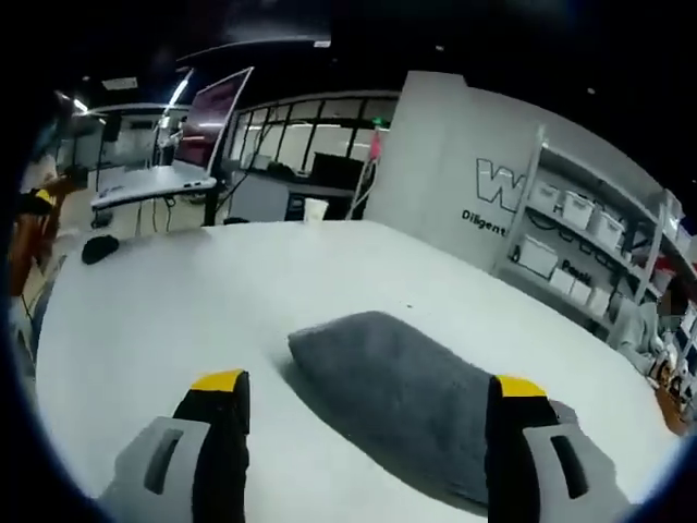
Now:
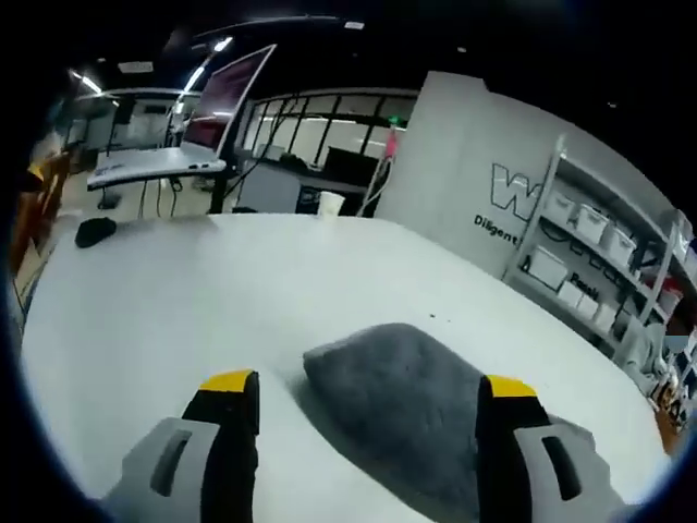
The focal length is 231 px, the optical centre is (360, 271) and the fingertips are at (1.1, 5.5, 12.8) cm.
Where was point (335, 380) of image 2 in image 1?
[318, 359]
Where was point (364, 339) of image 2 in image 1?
[340, 325]
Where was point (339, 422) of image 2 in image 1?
[323, 395]
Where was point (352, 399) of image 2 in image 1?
[334, 375]
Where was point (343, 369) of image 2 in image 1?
[324, 350]
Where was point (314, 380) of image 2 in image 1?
[298, 358]
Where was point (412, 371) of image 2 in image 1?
[387, 354]
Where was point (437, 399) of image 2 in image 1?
[411, 378]
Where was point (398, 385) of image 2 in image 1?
[374, 364]
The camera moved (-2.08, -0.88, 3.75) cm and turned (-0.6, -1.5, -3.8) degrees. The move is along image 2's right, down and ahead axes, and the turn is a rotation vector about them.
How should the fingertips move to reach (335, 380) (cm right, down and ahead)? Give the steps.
Same point in image 1: (318, 359)
Lens distortion: too large to triangulate
Depth by eye ~ 17.9 cm
Right of the camera ~ -2.0 cm
Down from the camera ~ 9.2 cm
Offset = (right, down, depth) - fingertips = (-2.0, 9.2, 17.9) - (1.1, 5.5, 12.8) = (-3.1, 3.7, 5.1) cm
Is that point where the fingertips would close? no
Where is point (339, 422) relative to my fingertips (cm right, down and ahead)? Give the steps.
Same point in image 1: (323, 395)
Lens distortion: too large to triangulate
Depth by eye ~ 15.7 cm
Right of the camera ~ -1.7 cm
Down from the camera ~ 12.1 cm
Offset = (right, down, depth) - fingertips = (-1.7, 12.1, 15.7) - (1.1, 5.5, 12.8) = (-2.8, 6.6, 2.9) cm
Is that point where the fingertips would close? no
